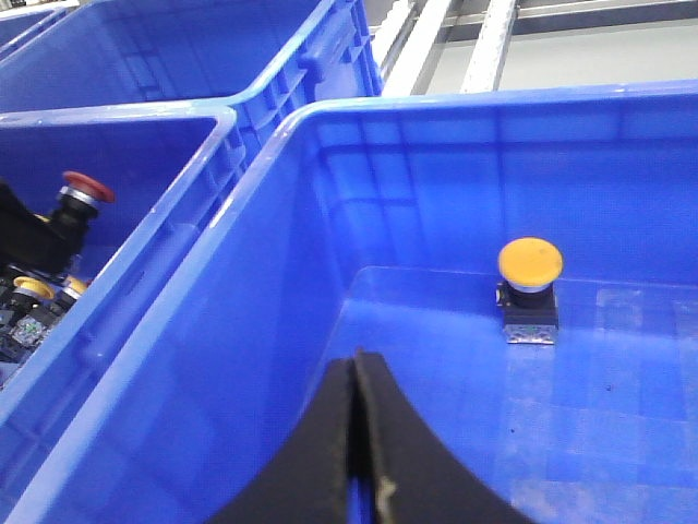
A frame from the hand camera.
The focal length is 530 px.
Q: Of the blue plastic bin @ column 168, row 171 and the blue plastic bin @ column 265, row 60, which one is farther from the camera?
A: The blue plastic bin @ column 265, row 60.
